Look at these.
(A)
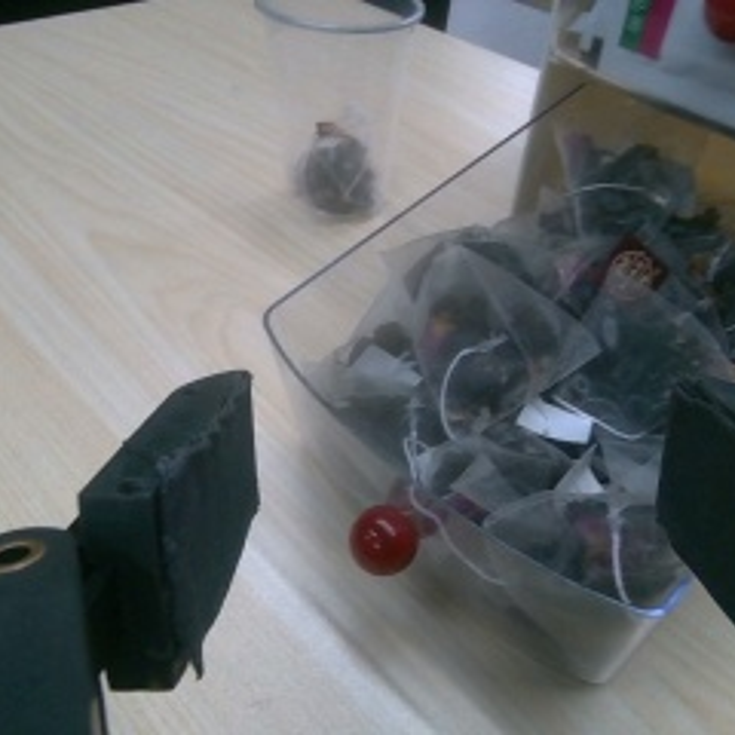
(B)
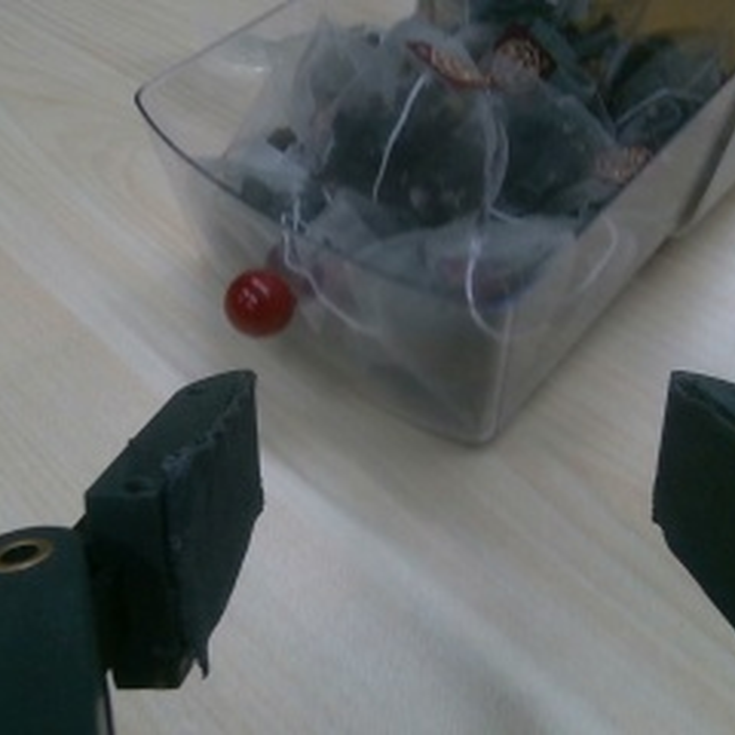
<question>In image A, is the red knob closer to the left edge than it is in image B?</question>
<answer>No</answer>
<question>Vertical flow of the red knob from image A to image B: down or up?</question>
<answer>Up</answer>
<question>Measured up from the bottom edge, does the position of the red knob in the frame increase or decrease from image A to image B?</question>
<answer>Increase</answer>
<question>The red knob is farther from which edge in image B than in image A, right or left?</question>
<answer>Right</answer>
